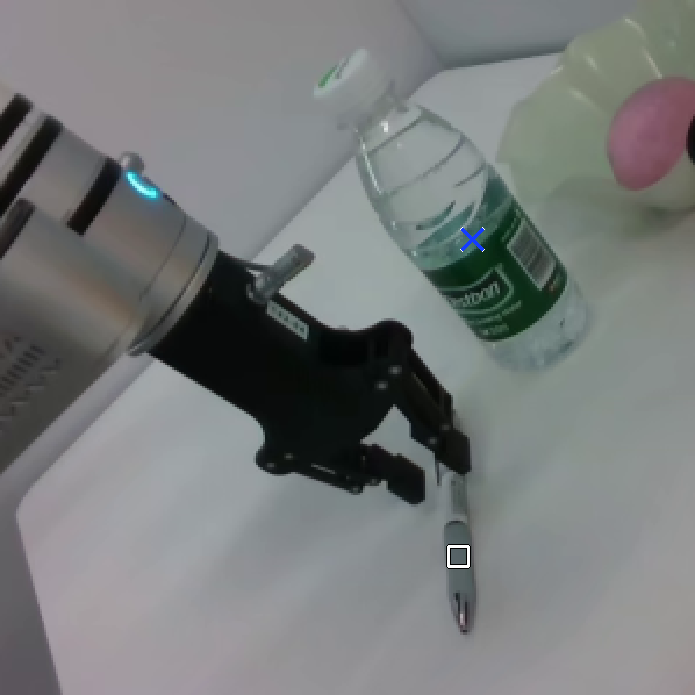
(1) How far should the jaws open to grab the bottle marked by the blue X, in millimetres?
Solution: Roughly 58 millimetres.
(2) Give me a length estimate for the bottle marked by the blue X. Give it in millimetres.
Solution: 181 millimetres or so.
